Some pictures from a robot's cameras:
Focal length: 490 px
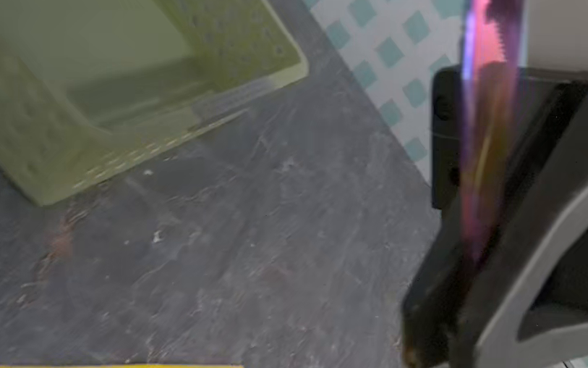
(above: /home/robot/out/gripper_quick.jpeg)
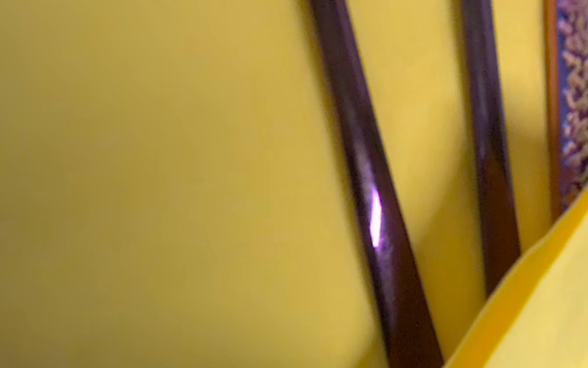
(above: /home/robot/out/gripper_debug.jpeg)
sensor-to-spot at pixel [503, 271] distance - 3.2 in
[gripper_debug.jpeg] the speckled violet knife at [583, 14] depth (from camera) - 2.9 in
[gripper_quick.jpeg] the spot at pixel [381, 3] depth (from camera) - 26.0 in
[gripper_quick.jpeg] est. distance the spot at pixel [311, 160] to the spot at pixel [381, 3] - 10.4 in
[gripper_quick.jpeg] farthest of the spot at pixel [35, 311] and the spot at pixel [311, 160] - the spot at pixel [311, 160]
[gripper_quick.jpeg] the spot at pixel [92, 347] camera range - 12.0 in
